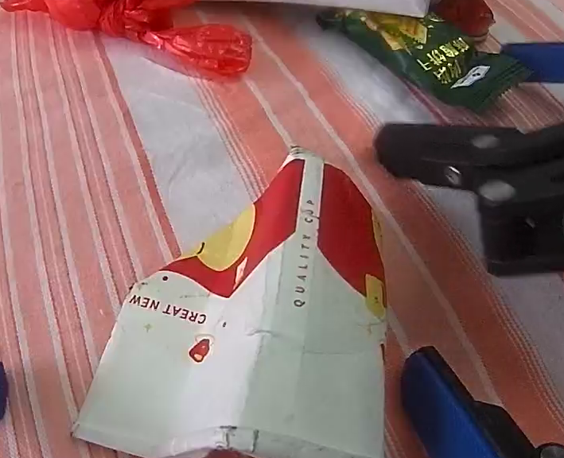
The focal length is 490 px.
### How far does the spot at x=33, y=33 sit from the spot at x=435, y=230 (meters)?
0.183 m

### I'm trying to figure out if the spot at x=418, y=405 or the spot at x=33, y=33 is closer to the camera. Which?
the spot at x=418, y=405

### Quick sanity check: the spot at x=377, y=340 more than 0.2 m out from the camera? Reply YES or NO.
NO

